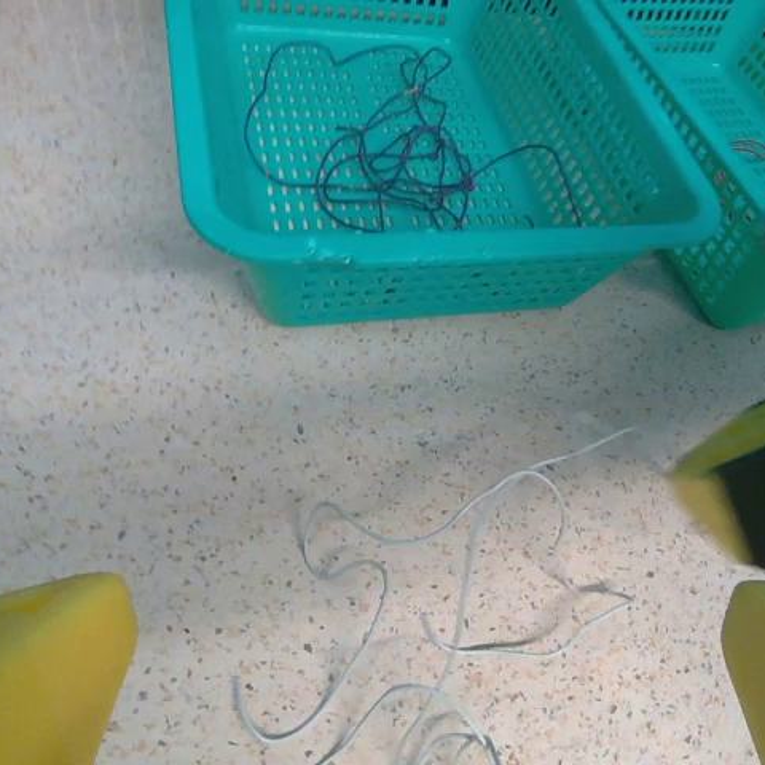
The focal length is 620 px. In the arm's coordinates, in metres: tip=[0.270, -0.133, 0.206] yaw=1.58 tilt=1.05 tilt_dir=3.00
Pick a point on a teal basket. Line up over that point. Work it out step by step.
Teal basket: pixel (541, 72)
Where the gripper would land: (308, 707)
Gap right in the picture ≈ 0.115 m
Gap up in the picture ≈ 0.391 m
Picture right, in the arm's axes = (cos(yaw), sin(yaw)) = (cos(1.58), sin(1.58)) = (-0.009, 1.000)
Picture up, in the arm's axes = (-sin(yaw), cos(yaw)) = (-1.000, -0.009)
Move = gap right * picture right + gap up * picture up = 0.115 * (-0.009, 1.000) + 0.391 * (-1.000, -0.009) = (-0.392, 0.111) m
Target = tip + move = (0.270, -0.133) + (-0.392, 0.111) = (-0.122, -0.022) m
Length of the move = sqrt((-0.392)^2 + 0.111^2) = 0.407 m
Lined up to begin with (within 0.02 m)? 0.407 >= 0.02, so no
